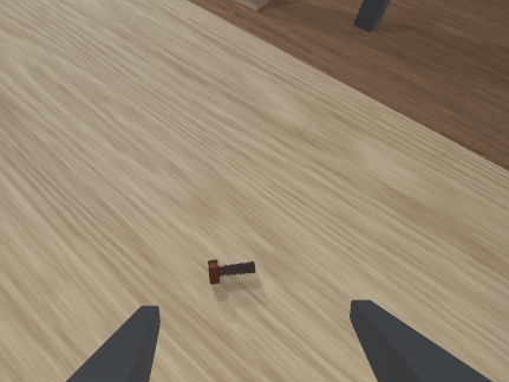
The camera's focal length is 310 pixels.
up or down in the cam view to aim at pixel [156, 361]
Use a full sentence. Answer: Seen from the hand camera, aiming at pixel [156, 361] calls for a shift down.
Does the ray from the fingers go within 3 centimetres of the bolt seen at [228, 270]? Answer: yes
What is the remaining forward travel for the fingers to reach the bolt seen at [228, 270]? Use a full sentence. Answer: The approach depth from the fingertips to the bolt seen at [228, 270] is about 4.2 centimetres.
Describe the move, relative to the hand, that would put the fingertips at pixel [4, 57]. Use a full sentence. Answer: In the end effector's own frame, reaching pixel [4, 57] takes a move of 17.6 centimetres to the left, 9.8 centimetres up and 16.3 centimetres forward.
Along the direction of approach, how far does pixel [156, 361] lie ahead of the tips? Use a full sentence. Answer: The fingertips would come level with pixel [156, 361] after a forward move of 2.0 centimetres.
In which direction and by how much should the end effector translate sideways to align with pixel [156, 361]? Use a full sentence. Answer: Centering the tool tip on pixel [156, 361] calls for a sideways translation of 4.0 centimetres to the left.
